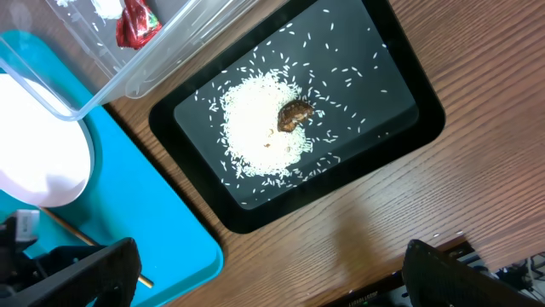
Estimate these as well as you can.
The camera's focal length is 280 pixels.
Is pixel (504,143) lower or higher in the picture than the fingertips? Higher.
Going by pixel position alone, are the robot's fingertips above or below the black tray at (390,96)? Below.
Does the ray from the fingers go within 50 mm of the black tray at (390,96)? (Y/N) N.
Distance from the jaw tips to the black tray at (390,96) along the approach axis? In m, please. 0.225 m.
